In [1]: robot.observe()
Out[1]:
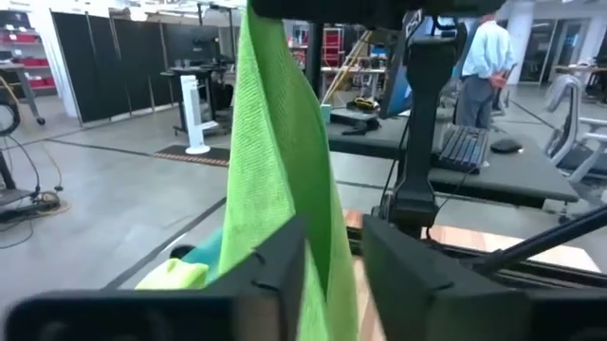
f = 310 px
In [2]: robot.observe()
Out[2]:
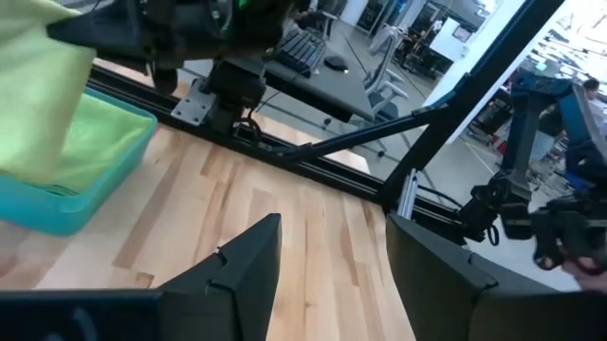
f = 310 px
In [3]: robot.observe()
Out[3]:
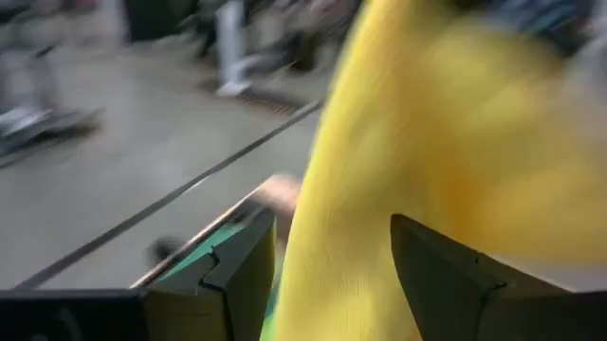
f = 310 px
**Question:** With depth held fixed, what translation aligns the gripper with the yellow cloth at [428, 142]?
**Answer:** 0.034 m to the right, then 0.028 m up

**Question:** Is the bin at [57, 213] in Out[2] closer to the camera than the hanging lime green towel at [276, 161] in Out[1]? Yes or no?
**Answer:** no

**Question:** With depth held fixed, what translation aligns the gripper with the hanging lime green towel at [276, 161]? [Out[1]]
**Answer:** 0.024 m to the left, then 0.012 m up

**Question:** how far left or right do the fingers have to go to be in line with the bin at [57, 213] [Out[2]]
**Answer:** 0.245 m to the left

